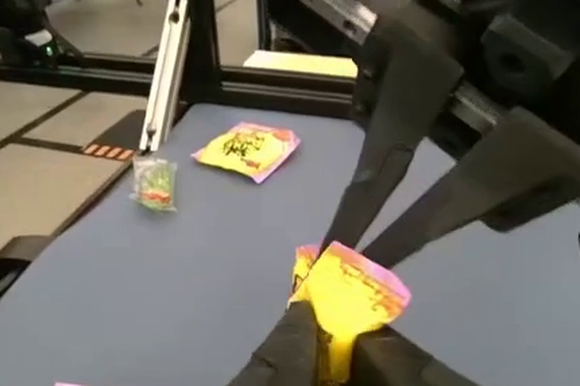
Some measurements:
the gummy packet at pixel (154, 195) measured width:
0.03 metres
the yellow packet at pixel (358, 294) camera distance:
0.10 metres
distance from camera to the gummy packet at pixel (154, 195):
0.34 metres
